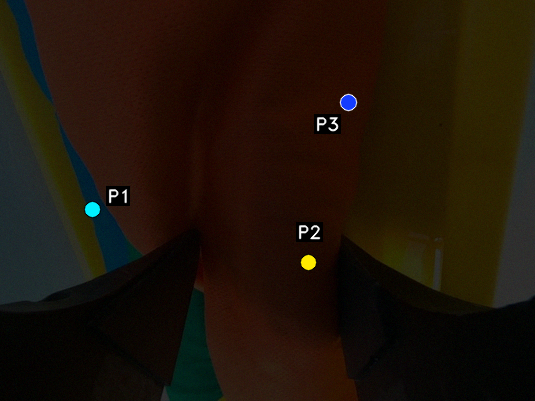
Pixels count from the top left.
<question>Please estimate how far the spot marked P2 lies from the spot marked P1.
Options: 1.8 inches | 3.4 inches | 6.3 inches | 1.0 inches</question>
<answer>6.3 inches</answer>
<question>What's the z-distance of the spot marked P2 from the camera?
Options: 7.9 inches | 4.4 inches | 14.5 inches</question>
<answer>4.4 inches</answer>
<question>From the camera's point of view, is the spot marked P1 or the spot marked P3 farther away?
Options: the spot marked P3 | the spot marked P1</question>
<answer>the spot marked P1</answer>
